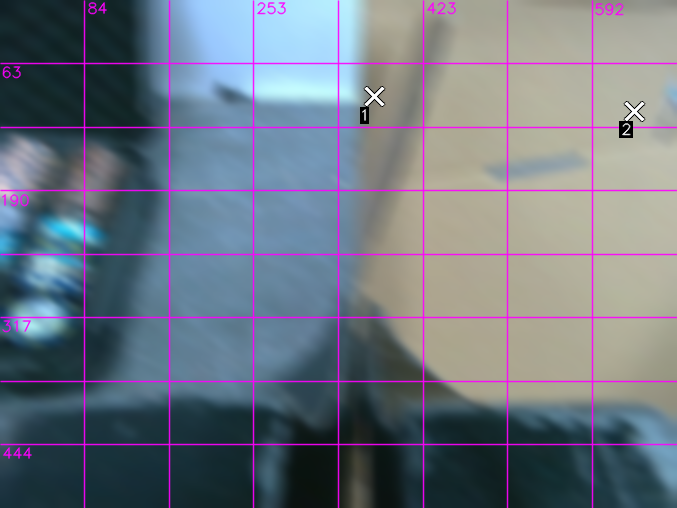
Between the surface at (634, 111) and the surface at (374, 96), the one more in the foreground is the surface at (374, 96).
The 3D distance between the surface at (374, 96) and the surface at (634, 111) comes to 11.5 cm.
